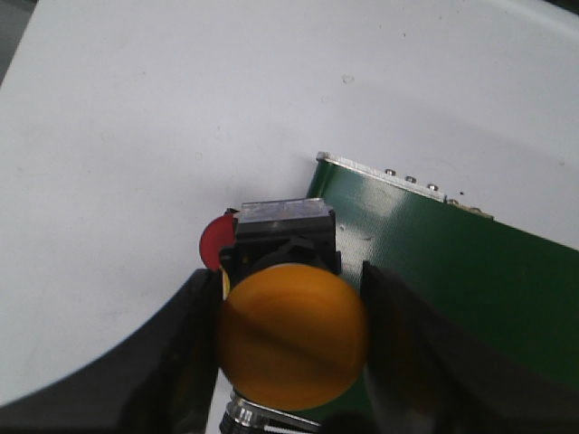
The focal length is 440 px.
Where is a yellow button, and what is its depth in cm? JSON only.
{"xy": [292, 327], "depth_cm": 10.4}
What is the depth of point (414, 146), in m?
0.345
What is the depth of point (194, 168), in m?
0.333
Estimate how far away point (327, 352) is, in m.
0.105
